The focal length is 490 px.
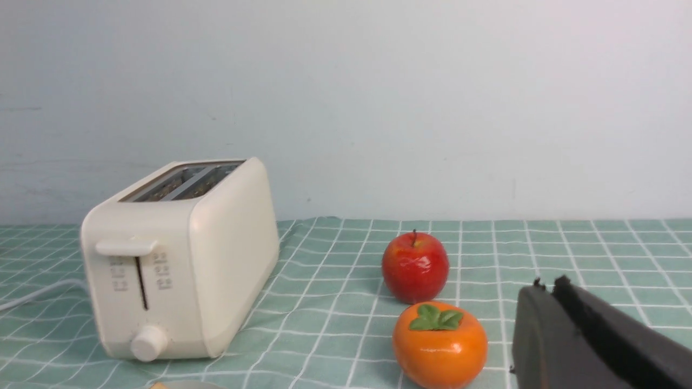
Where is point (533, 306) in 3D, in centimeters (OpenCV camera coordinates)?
(3.6, 2.1, 9.9)

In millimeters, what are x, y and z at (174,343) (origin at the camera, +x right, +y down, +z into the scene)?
(-177, 137, 480)

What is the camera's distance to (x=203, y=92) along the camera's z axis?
811 mm

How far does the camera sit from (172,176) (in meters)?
0.589

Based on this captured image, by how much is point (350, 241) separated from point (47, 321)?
1.360 feet

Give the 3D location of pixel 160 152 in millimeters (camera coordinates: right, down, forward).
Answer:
(-348, -91, 873)

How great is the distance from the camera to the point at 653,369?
0.080 metres

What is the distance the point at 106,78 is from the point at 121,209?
470 millimetres

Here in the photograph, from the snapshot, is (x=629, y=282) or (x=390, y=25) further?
(x=390, y=25)

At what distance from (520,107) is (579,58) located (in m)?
0.100

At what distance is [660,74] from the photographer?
67.1 centimetres

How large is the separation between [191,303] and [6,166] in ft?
2.418

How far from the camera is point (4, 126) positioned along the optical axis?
0.918 m

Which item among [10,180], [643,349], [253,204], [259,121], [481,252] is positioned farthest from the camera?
[10,180]

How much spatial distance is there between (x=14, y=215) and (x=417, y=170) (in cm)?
82.4

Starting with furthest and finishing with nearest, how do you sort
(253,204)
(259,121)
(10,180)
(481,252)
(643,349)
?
(10,180) > (259,121) > (481,252) > (253,204) > (643,349)

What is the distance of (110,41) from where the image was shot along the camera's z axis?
2.647 feet

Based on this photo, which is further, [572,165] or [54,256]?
[54,256]

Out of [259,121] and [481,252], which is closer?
[481,252]

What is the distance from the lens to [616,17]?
65.4 centimetres

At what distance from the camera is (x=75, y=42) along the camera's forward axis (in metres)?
0.819

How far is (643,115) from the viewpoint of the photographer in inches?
27.45

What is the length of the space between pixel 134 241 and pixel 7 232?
725 mm
